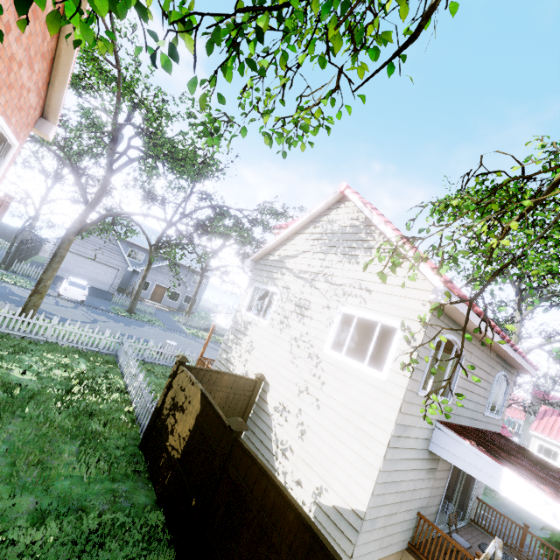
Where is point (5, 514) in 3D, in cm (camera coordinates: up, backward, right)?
(-374, -446, -437)

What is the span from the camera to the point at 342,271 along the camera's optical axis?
8656 millimetres

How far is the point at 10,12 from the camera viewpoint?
11.9ft

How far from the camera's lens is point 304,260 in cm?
1023

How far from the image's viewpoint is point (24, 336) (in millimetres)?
11117

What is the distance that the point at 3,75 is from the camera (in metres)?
4.23

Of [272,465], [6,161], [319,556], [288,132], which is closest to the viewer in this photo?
[319,556]

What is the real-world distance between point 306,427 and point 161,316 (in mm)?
25765

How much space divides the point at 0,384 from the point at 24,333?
465 cm

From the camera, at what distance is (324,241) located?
982cm

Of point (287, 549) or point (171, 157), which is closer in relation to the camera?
point (287, 549)

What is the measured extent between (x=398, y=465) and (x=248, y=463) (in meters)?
3.84

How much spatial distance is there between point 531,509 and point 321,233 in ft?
27.7

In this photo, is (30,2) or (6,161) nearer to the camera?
(30,2)

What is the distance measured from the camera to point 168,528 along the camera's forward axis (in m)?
5.29

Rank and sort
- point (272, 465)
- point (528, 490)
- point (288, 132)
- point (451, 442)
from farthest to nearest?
point (272, 465), point (451, 442), point (528, 490), point (288, 132)

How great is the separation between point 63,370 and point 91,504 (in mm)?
6142

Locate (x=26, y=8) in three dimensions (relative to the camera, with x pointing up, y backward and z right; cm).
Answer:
(169, -174, -158)

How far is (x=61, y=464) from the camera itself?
5.75m

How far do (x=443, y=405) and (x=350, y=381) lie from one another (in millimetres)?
2547

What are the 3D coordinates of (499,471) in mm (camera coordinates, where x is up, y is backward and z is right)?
(-4078, -5973, 4675)

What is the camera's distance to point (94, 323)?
17750mm

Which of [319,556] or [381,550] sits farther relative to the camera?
[381,550]
